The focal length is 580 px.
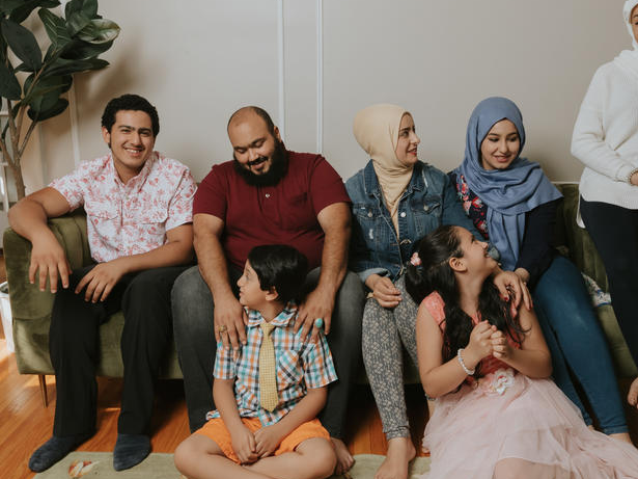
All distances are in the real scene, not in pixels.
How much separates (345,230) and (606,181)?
96 centimetres

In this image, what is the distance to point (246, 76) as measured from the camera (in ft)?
8.90

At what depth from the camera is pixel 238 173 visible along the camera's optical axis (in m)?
2.07

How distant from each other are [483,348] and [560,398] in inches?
13.4

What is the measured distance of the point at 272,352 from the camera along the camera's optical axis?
1.71 m

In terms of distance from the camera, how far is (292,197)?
203 cm

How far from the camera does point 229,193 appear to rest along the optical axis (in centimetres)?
206

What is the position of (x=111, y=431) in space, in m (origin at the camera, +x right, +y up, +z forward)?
(-0.69, -0.64, 2.00)

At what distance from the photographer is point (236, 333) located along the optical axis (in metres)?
1.76

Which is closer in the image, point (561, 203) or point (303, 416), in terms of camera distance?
point (303, 416)

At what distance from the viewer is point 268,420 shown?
5.57ft

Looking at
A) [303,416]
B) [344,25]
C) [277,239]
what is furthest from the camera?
[344,25]

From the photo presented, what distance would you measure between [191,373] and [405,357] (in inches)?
26.8

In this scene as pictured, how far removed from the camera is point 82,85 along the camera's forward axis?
2.77 metres

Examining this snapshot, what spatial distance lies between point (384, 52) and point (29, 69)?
153 cm

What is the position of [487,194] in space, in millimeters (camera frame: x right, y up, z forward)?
(603, 161, 2048)

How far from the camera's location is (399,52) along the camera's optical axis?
2636mm

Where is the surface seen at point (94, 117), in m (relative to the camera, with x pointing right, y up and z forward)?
(-1.08, 0.59, 2.82)

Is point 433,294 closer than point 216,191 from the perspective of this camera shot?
Yes

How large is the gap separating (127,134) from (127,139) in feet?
0.06

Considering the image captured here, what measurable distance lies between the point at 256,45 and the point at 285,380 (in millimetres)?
1650

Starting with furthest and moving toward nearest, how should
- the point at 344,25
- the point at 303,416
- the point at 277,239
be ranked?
the point at 344,25 > the point at 277,239 > the point at 303,416

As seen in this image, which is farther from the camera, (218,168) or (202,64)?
(202,64)
